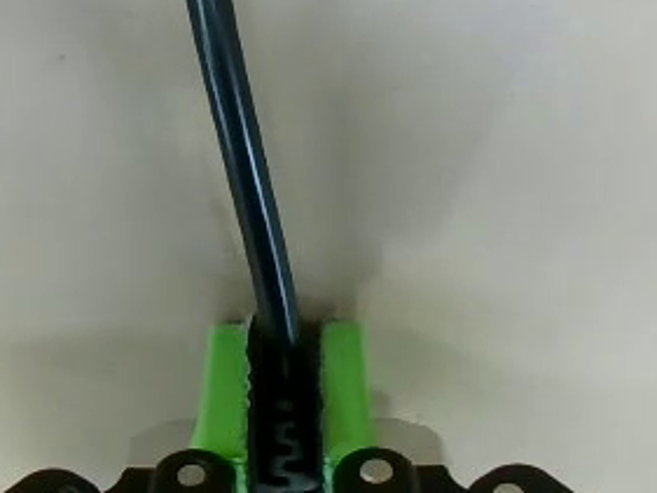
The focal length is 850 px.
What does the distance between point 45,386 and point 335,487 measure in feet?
0.261

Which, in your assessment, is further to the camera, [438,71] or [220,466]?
[438,71]

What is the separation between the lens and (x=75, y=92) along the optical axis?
13.9 centimetres

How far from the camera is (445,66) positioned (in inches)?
5.58

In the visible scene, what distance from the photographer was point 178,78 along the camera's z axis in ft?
0.457

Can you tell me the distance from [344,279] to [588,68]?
0.191ft

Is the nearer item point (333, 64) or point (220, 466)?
point (220, 466)

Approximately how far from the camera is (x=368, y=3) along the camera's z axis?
13.7cm

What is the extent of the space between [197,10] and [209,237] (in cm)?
4.1

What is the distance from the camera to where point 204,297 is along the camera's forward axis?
15.6 centimetres

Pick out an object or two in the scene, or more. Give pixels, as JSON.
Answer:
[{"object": "thin black cable", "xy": [204, 12]}]

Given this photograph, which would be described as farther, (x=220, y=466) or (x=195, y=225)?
(x=195, y=225)

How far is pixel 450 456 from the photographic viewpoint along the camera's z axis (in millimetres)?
174

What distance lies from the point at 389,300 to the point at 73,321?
0.060m

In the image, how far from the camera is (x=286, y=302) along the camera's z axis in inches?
5.89

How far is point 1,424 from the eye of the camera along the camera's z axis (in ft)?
0.539

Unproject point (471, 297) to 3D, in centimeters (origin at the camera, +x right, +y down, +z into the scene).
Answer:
(2.7, 1.0, 15.9)

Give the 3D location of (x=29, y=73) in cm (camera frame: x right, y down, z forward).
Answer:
(-5.1, -2.9, 13.7)
